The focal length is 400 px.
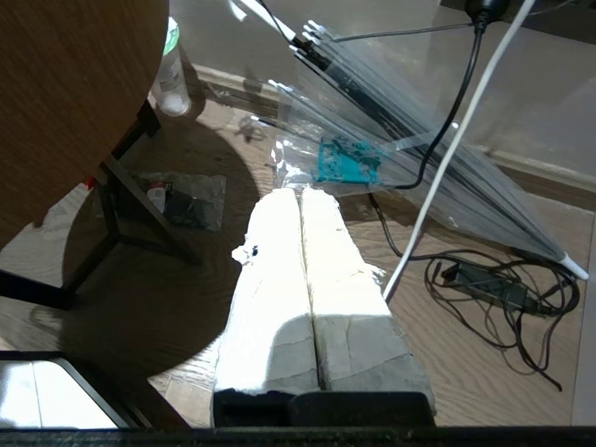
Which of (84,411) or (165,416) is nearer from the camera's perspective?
(84,411)

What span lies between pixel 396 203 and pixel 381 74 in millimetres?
260

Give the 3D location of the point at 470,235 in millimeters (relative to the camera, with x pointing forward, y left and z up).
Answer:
(702, -289, -21)

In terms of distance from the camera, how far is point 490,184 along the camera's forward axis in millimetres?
580

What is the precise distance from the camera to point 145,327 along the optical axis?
629 millimetres

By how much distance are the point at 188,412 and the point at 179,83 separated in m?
0.567

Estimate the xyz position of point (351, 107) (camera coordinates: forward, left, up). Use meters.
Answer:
(0.528, -0.067, 0.151)

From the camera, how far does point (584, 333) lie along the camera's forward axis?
672 mm

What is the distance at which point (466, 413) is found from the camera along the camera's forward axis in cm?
63.3

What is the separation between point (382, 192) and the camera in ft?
2.365

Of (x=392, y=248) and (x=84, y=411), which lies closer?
(x=84, y=411)

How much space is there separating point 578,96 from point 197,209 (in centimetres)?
57.4

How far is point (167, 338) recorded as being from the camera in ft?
2.059

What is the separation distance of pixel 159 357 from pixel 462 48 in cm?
61.2

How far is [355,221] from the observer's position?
700 millimetres

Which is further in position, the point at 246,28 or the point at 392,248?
the point at 392,248

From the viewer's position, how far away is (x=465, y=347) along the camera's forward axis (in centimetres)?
65.6

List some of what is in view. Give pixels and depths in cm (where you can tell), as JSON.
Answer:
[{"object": "clear folded umbrella", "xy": [410, 143]}, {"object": "bottle", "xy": [171, 74], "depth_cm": 68.3}]
